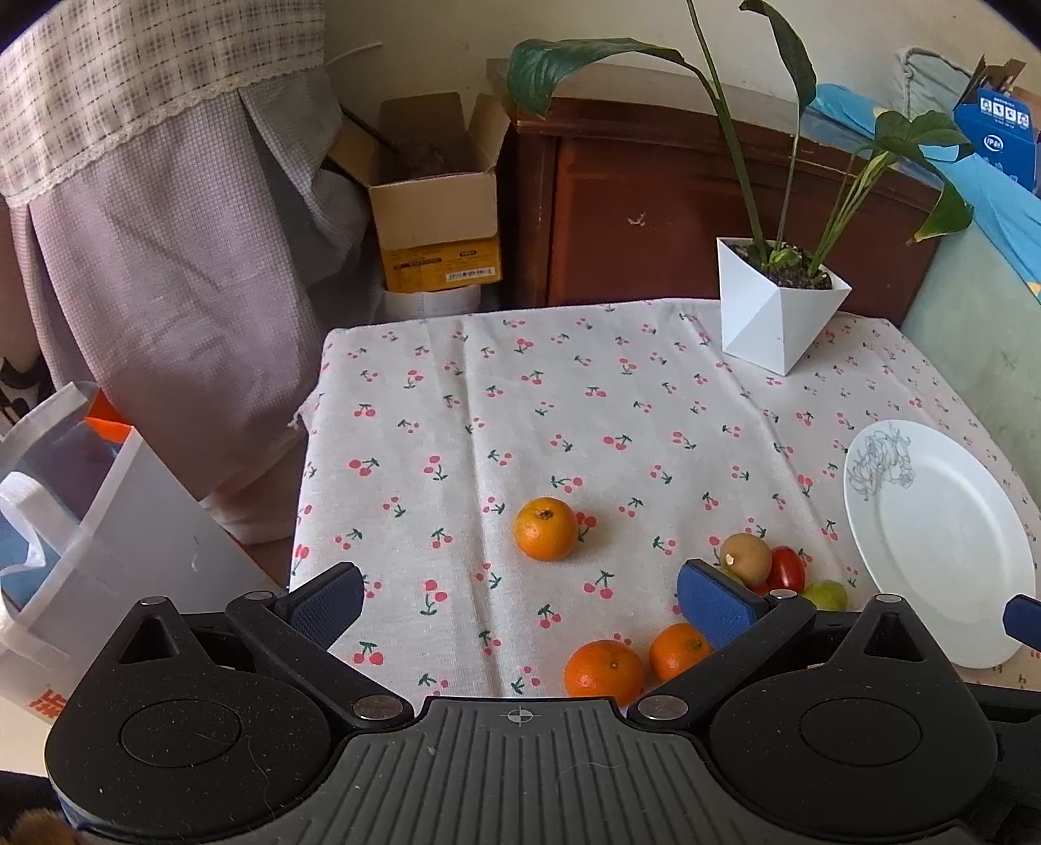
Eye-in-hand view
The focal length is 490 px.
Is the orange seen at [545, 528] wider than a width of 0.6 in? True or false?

true

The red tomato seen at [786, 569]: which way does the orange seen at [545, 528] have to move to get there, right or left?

right

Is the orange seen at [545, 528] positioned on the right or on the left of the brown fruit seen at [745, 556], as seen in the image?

left

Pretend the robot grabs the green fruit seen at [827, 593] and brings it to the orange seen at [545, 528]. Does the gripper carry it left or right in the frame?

left

